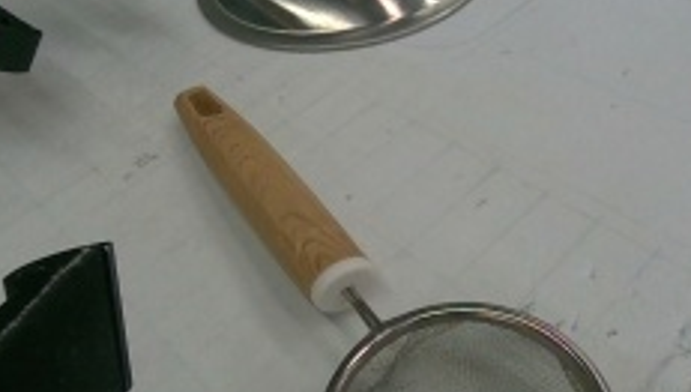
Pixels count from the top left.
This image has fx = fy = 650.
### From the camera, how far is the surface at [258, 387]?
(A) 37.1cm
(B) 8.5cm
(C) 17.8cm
C

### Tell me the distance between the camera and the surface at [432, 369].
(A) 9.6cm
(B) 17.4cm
B

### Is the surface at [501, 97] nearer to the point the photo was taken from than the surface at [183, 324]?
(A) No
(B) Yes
A

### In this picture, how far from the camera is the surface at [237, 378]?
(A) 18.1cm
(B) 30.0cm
A

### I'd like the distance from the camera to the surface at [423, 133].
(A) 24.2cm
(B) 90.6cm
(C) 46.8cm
A

